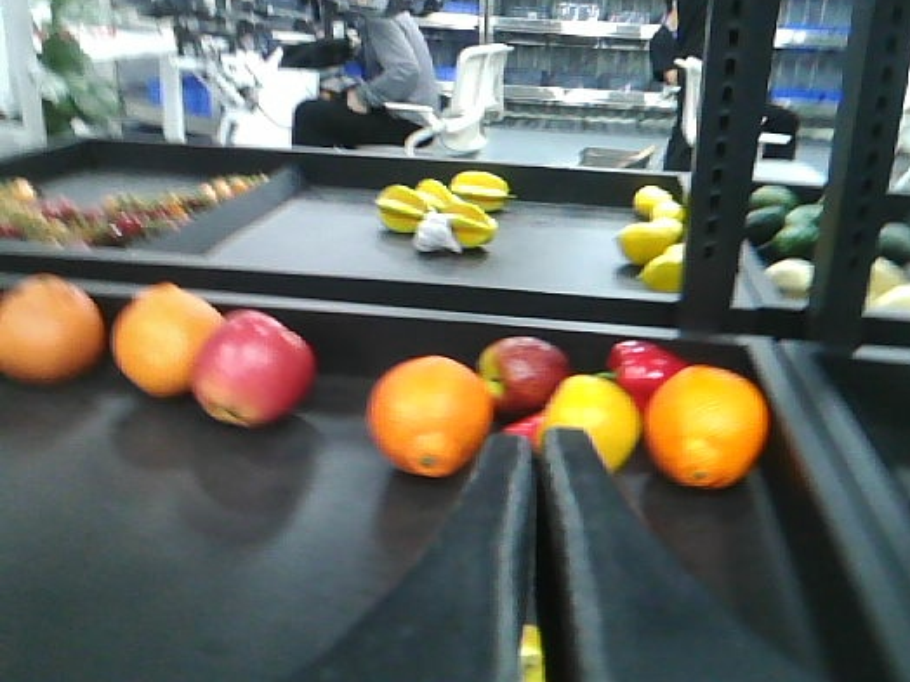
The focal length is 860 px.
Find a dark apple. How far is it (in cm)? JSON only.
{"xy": [523, 372], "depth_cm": 73.3}
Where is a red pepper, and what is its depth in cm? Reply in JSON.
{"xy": [646, 368], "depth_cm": 74.9}
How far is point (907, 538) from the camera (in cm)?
51.6
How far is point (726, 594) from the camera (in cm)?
55.6
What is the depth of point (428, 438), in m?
0.630
